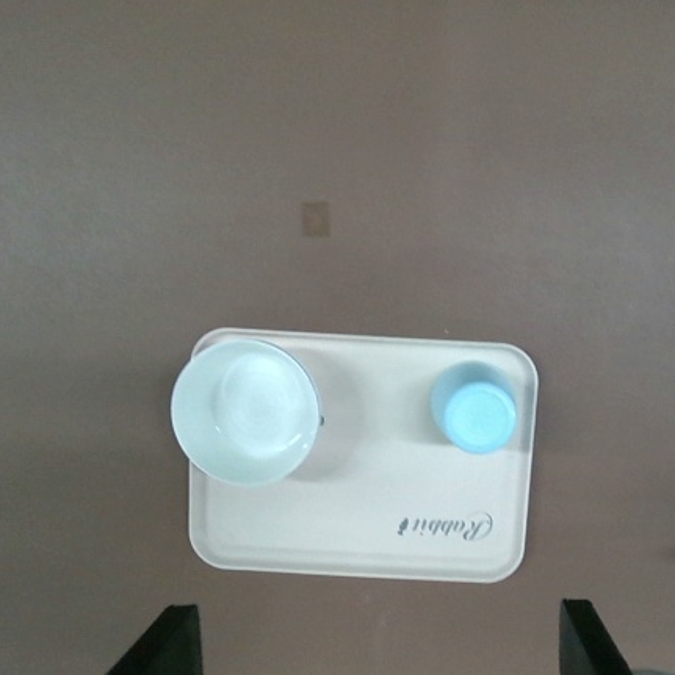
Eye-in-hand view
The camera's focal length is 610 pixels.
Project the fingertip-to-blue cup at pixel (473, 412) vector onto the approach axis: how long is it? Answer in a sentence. The blue cup at pixel (473, 412) is 29.4 centimeters ahead.
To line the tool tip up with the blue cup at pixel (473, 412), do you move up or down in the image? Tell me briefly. Up, toward the blue cup at pixel (473, 412).
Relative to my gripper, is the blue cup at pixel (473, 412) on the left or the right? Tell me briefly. Confirmed: right.
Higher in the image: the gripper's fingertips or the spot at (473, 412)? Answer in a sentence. The spot at (473, 412) is higher in the image.
